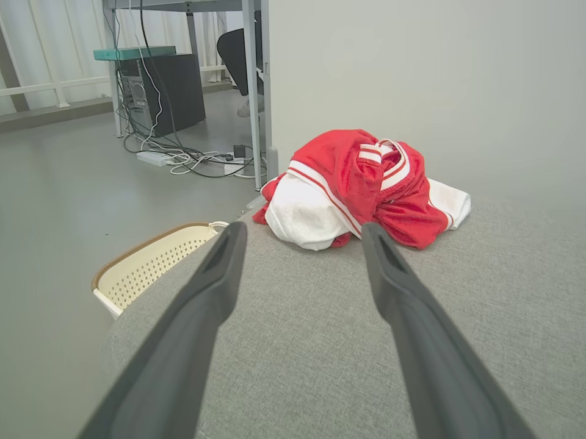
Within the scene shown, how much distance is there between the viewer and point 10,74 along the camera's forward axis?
2167 mm

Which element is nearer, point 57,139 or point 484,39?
point 484,39

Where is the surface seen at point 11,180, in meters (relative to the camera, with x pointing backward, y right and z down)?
(-1.618, -1.493, -0.206)

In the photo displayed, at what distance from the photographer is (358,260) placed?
12.94 inches

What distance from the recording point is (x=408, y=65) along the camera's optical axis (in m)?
0.707

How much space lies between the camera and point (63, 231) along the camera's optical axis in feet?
3.966

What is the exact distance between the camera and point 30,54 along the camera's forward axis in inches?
86.75

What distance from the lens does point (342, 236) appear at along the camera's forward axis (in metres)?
0.341

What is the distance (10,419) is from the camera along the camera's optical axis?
60.9 centimetres

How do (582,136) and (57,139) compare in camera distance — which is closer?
(582,136)

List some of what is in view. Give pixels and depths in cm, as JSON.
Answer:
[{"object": "garment", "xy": [359, 188], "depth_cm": 28.2}]

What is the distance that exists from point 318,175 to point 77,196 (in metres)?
1.510

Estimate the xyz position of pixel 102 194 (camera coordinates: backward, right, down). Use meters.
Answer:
(-1.439, -0.891, -0.117)

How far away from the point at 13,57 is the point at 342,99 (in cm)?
264.8

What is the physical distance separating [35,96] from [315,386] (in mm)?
3139

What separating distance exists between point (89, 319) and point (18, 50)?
8.031ft

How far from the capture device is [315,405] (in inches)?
8.31

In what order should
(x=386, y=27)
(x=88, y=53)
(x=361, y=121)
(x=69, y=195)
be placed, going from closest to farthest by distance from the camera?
(x=386, y=27) → (x=361, y=121) → (x=69, y=195) → (x=88, y=53)
